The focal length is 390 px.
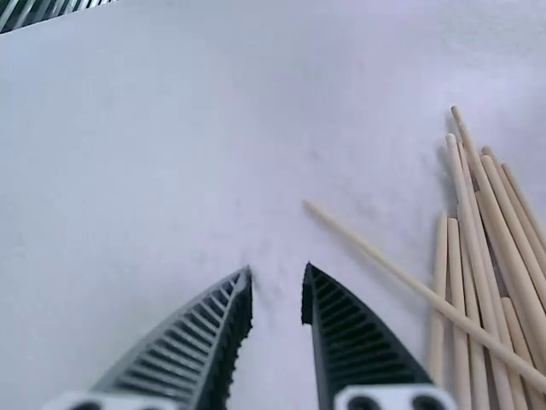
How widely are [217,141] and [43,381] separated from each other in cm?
17.1

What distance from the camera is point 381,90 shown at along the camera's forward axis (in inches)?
9.46

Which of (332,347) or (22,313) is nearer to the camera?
(332,347)

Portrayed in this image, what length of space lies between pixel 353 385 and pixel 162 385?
4.2 centimetres

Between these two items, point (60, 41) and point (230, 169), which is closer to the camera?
point (230, 169)

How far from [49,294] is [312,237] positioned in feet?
0.534

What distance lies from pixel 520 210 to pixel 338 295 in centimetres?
12.8

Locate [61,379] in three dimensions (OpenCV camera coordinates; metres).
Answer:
(-0.110, 0.097, 0.211)

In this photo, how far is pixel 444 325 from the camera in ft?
0.585

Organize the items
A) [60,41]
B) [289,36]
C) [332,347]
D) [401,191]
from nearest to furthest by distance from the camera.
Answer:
[332,347] → [401,191] → [289,36] → [60,41]

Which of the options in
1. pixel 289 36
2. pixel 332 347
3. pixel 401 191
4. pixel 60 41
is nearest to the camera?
pixel 332 347

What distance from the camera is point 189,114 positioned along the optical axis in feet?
0.883

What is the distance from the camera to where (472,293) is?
0.181m

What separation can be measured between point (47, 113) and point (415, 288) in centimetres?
29.2

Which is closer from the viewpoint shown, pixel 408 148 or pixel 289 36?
pixel 408 148

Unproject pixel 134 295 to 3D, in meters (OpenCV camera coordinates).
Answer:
(-0.075, 0.054, 0.222)

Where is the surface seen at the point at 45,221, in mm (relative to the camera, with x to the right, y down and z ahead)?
(-146, 14, 259)

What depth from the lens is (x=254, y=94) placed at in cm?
26.3

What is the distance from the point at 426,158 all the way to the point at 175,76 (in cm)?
18.6

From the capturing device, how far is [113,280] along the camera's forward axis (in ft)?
0.752

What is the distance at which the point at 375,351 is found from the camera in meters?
0.096

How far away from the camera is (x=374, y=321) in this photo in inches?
4.18

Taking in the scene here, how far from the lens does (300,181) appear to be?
228 millimetres
